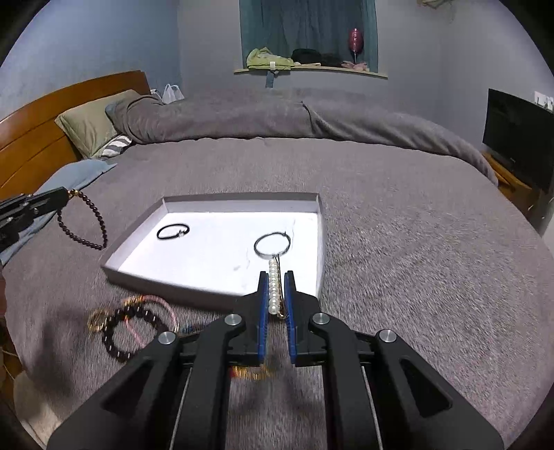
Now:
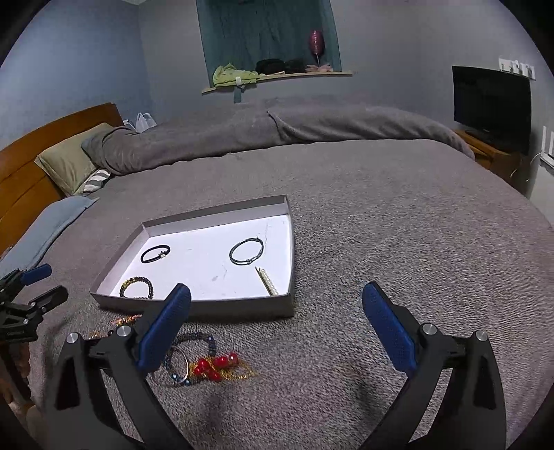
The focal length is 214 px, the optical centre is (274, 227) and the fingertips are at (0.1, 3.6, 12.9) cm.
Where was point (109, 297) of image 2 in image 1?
[120, 272]
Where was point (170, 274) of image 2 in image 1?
[188, 256]
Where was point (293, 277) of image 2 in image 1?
[321, 280]
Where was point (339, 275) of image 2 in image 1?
[363, 285]
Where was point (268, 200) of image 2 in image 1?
[299, 196]
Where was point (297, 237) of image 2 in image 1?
[326, 239]
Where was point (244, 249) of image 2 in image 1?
[270, 242]
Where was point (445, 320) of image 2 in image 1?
[453, 345]
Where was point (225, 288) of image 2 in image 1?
[247, 280]
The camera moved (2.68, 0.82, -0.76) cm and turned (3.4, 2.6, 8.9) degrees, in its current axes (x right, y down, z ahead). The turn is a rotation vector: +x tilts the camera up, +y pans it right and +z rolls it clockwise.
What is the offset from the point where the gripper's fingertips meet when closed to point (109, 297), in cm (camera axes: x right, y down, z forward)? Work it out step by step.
In image 1: (120, 272)
Lens distortion: too large to triangulate
Estimated depth ≈ 20.3 cm
Right of the camera ≈ -21.3 cm
Down from the camera ≈ 9.1 cm
Offset = (right, down, depth) - fingertips = (-21.3, 9.1, 20.3) - (0.1, 3.6, 12.9) = (-21.4, 5.5, 7.4) cm
Would closing now pinch that exact spot? no
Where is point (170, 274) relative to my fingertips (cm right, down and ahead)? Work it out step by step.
In image 1: (188, 256)
Lens distortion: too large to triangulate
Estimated depth ≈ 27.5 cm
Right of the camera ≈ -14.8 cm
Down from the camera ≈ 6.8 cm
Offset = (right, down, depth) - fingertips = (-14.8, 6.8, 27.5) - (0.1, 3.6, 12.9) = (-14.9, 3.2, 14.6) cm
Would closing now pinch that exact spot? no
